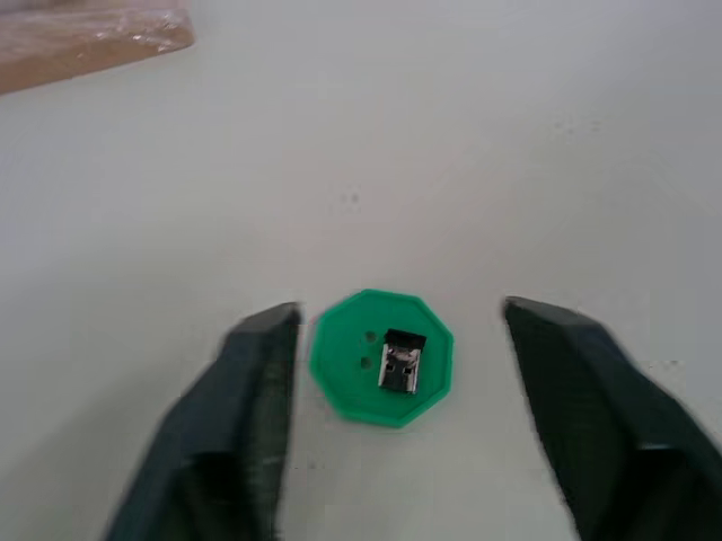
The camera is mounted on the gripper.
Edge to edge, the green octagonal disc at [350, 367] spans 4.7 cm.
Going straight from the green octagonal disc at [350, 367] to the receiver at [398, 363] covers 1.6 cm.
